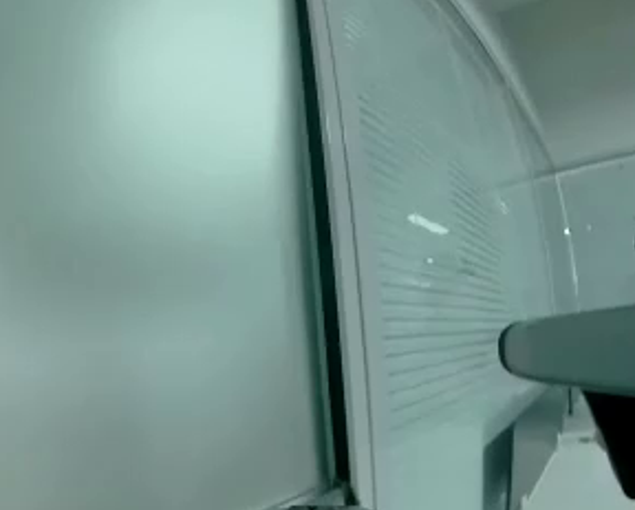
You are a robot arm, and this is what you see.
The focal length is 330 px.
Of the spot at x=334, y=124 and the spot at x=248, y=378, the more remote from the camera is the spot at x=334, y=124.
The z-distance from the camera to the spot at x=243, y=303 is 10.3 inches.
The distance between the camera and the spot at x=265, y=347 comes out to 10.5 inches.
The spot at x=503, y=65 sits 57.5 inches from the camera.
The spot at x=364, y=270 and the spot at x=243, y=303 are 5.0 inches apart.
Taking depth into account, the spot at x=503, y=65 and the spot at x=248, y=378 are 72.4 inches apart.
